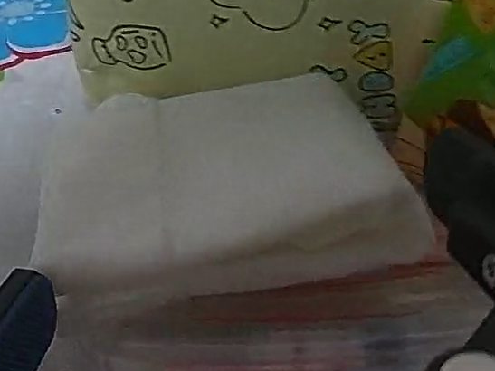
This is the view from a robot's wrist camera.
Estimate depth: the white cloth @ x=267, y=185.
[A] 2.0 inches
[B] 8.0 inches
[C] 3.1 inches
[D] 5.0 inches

D

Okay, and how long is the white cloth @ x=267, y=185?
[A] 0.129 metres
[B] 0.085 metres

B

